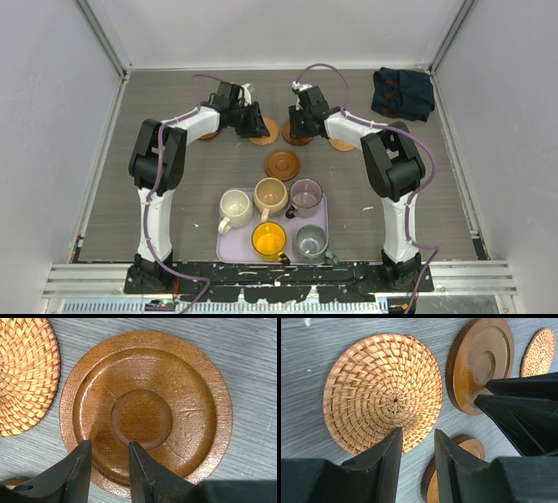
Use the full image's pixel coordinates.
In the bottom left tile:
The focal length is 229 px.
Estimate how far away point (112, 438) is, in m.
0.15
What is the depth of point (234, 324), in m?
0.13
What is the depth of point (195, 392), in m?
0.14
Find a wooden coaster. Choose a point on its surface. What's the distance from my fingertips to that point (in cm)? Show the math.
Where the fingertips would meet: pixel (109, 445), depth ≈ 14.9 cm
Wooden coaster: pixel (145, 412), depth ≈ 14.7 cm
Ahead = object depth − fingertip depth = 14.7 − 14.9 = -0.2 cm
Right of the fingertips ≈ 2.4 cm
Down from the fingertips ≈ -2.1 cm
Distance = √(ahead² + right² + down²) = √((-0.2)² + 2.4² + (-2.1)²) = 3.2 cm
